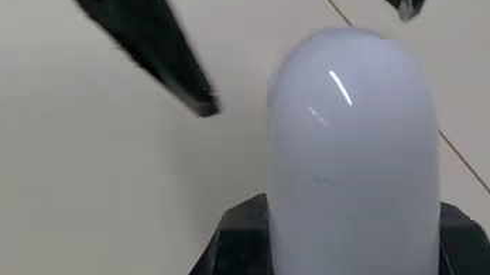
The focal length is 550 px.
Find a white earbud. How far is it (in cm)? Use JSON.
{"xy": [353, 137], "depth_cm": 6.2}
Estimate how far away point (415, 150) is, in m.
0.065
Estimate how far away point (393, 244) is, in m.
0.063
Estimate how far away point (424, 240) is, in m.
0.066
